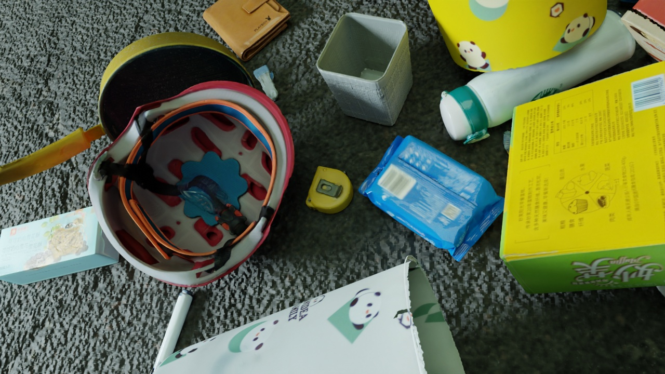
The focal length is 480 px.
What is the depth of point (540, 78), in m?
0.54
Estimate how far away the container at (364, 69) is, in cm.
61.0
